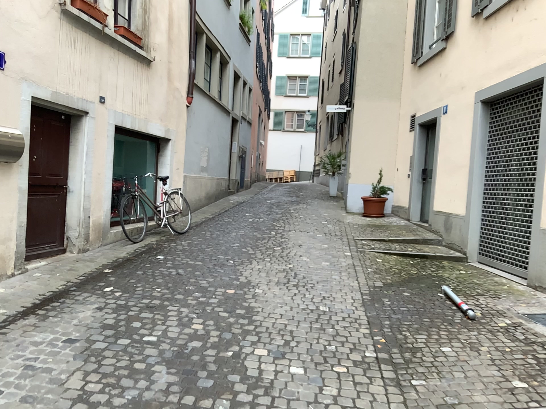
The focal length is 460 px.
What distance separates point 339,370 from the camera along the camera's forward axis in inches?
120

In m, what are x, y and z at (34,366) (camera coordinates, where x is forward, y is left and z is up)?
(2.83, 1.45, -1.00)

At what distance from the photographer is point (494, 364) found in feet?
10.3

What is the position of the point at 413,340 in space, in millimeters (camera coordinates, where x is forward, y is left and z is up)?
(3555, -1130, -1061)

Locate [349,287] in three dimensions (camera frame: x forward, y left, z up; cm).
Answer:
(488, -87, -89)

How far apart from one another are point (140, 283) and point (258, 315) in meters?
1.35

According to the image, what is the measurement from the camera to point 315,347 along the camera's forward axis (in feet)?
11.1

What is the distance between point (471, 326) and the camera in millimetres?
3850

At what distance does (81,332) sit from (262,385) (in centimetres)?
145

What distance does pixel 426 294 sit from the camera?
475 cm

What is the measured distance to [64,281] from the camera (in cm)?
448

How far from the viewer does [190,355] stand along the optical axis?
10.2 ft

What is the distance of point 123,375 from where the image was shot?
2.81 meters

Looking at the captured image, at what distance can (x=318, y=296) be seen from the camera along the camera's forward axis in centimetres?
455
